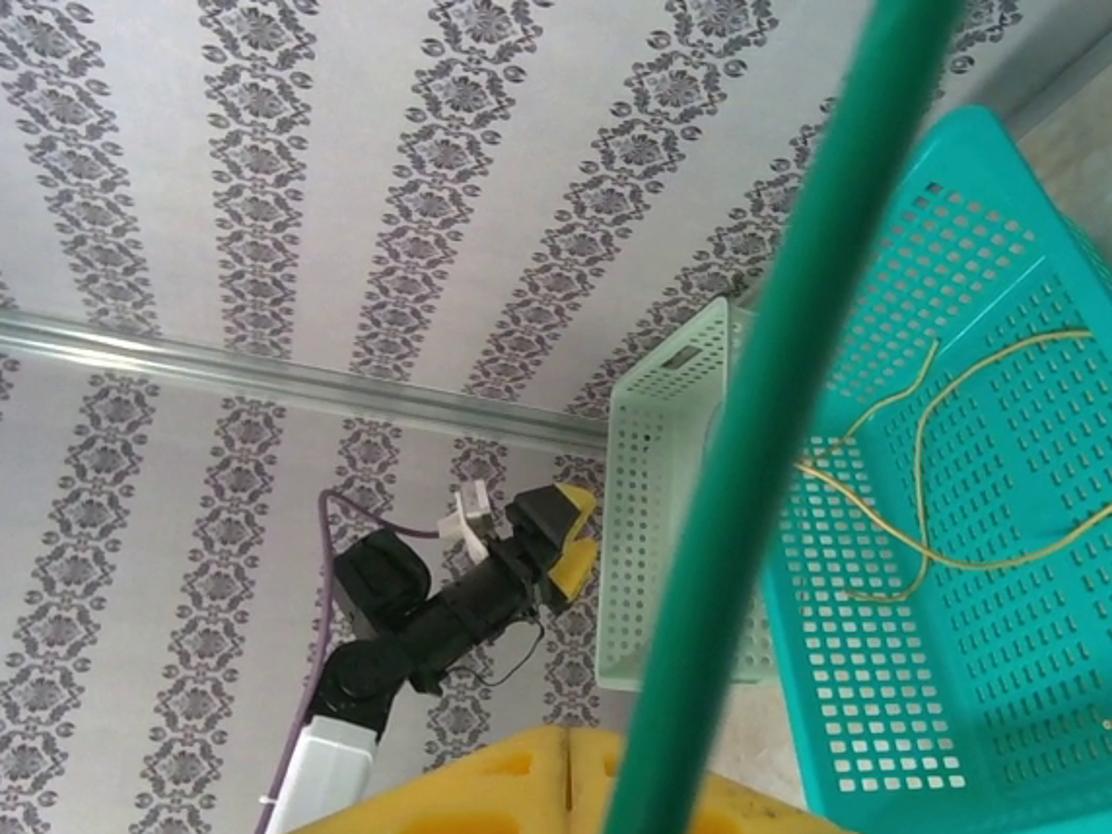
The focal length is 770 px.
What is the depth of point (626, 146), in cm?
56.8
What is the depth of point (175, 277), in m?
0.732
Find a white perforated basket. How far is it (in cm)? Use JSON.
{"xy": [665, 399], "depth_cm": 87.6}
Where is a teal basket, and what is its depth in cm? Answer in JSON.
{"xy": [949, 708], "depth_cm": 46.1}
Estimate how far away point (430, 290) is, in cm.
74.2
